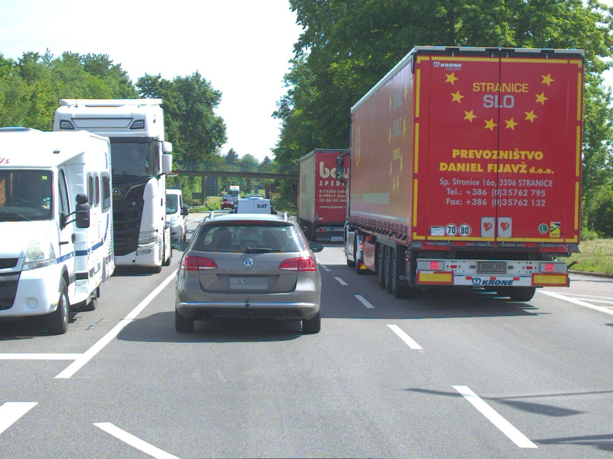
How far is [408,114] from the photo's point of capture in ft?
72.6

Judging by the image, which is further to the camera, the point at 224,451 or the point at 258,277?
the point at 258,277

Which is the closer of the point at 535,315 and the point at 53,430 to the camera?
the point at 53,430

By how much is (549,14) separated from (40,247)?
4852 centimetres

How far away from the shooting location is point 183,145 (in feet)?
95.5

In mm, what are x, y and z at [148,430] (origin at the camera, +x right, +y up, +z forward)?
(-1120, -1416, 9289)

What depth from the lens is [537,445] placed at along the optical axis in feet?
29.0

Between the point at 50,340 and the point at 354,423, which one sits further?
the point at 50,340

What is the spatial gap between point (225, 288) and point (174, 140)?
16602mm

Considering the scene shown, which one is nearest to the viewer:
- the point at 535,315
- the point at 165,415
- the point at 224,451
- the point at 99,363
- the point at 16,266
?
the point at 224,451

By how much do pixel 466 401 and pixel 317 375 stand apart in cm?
198

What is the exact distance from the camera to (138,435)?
9.02 m

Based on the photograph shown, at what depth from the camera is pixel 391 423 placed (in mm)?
9622

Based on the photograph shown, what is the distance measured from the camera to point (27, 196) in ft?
65.5

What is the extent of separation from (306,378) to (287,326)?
2.52m

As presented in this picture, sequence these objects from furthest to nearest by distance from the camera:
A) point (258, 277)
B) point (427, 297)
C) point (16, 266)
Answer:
1. point (427, 297)
2. point (258, 277)
3. point (16, 266)

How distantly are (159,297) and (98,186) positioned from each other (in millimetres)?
5733

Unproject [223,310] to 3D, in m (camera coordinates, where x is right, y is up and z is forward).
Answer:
(-0.92, -0.89, 14.58)

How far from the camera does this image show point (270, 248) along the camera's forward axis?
48.5 ft

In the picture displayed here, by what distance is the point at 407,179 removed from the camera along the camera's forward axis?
22108mm

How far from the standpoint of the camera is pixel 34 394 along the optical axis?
1096 centimetres

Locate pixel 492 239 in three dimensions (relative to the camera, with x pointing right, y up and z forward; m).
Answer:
(2.74, -0.15, 19.31)

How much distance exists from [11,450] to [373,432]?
8.20 feet
